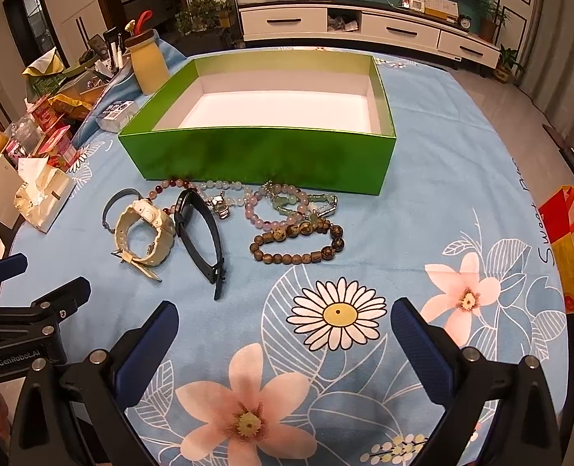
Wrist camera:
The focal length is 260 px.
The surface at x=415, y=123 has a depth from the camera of 305 mm.
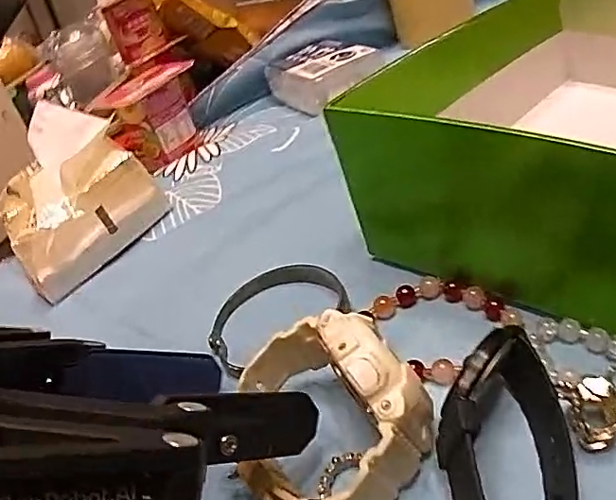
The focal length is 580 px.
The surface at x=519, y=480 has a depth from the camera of 150 mm.
